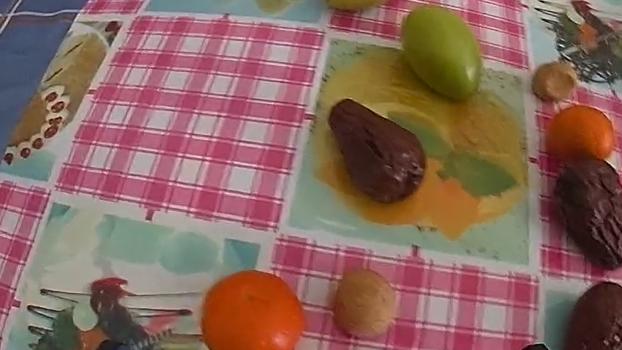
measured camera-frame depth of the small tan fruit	6 inches
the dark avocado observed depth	6 inches
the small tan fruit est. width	1 inch
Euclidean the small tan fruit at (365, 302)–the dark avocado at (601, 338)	4 inches
